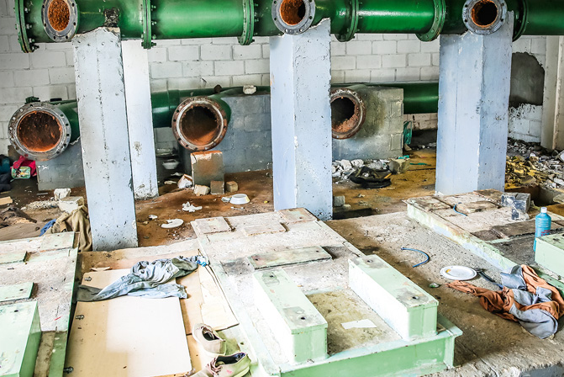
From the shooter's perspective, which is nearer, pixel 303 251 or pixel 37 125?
pixel 303 251

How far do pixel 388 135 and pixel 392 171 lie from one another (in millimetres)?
548

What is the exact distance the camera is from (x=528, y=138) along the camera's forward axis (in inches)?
333

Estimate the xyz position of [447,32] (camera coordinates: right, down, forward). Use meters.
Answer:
(1.53, -1.45, 5.05)

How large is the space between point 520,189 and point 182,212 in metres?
3.86

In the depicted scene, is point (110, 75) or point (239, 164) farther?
point (239, 164)

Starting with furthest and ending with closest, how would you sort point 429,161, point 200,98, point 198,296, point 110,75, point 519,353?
point 429,161, point 200,98, point 110,75, point 198,296, point 519,353

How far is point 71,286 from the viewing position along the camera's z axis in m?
3.31

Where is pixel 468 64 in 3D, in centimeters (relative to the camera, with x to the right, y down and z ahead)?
(170, -113, 497)

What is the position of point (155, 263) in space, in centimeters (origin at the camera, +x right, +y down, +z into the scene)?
(-83, 49, 373)

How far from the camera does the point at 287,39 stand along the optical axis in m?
4.54

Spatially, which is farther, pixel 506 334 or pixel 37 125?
pixel 37 125

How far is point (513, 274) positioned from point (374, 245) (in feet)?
3.40

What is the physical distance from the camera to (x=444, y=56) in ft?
17.2

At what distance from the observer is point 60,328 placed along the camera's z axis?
2.88 meters

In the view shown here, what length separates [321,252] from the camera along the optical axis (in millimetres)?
3565

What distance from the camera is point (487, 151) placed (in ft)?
16.6

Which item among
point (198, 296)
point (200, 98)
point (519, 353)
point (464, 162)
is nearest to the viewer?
point (519, 353)

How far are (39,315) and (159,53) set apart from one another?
5.43 metres

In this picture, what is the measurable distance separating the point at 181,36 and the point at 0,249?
2.04 m

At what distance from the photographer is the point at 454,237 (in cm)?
402

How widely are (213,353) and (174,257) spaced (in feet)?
4.09

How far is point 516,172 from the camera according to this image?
23.1 feet
